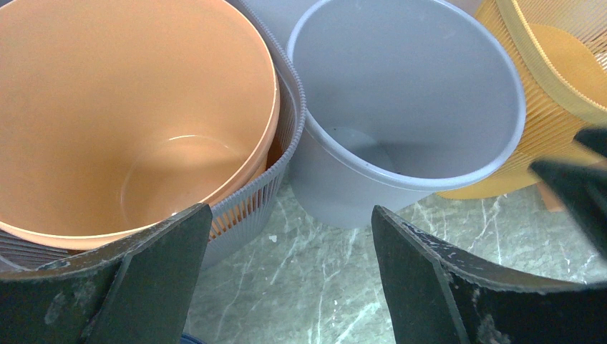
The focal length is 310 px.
**How far does the camera sit from the orange container @ (x=139, y=105)? Answer in a sentence.**
The distance from the camera to the orange container @ (x=139, y=105) is 0.396m.

**How far am I from the grey round plastic bin @ (x=405, y=69), measured at the fingertips? Answer in a sentence.**
The straight-line distance between the gripper tips and the grey round plastic bin @ (x=405, y=69) is 0.349m.

**Euclidean distance, fingertips → the grey ribbed basket @ (x=18, y=258)? Answer in a sentence.**
Right now, the grey ribbed basket @ (x=18, y=258) is 0.184m from the gripper tips.

